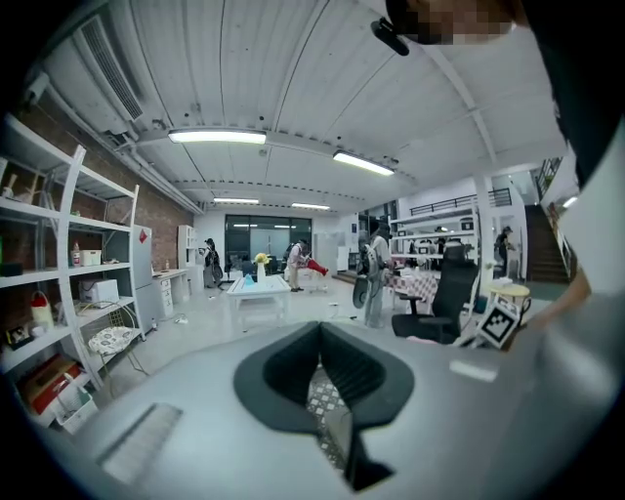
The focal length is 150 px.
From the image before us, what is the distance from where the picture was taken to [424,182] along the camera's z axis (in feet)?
10.048

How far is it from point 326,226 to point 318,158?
3.107 metres

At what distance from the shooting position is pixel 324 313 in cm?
252.5

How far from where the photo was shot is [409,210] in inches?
279.55

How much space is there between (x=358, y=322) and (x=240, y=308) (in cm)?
172.2

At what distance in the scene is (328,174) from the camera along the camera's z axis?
3.092 meters

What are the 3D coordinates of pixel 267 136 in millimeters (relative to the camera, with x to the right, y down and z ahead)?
(-692, -1586, 1702)

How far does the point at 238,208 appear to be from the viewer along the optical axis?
15.083 feet

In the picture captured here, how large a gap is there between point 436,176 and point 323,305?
394.2 centimetres

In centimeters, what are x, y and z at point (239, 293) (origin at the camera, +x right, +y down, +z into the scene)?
(-69.5, 40.2, 121.1)

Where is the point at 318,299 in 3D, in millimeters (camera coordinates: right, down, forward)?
(54, 1163, 3292)

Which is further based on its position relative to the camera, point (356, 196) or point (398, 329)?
point (356, 196)

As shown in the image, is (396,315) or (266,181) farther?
(266,181)

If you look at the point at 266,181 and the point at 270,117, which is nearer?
the point at 270,117

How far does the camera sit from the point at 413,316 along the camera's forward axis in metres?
1.226

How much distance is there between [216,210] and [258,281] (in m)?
4.254

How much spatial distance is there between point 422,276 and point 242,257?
495.6 centimetres

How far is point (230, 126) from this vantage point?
151.2 cm

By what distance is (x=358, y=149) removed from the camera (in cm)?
219.7

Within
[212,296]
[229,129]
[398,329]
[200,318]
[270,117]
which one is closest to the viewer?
[398,329]

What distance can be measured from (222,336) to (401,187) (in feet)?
16.262

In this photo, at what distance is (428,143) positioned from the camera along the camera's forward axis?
1724 millimetres

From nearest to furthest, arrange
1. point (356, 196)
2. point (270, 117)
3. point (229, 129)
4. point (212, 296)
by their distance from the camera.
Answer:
point (229, 129)
point (270, 117)
point (212, 296)
point (356, 196)
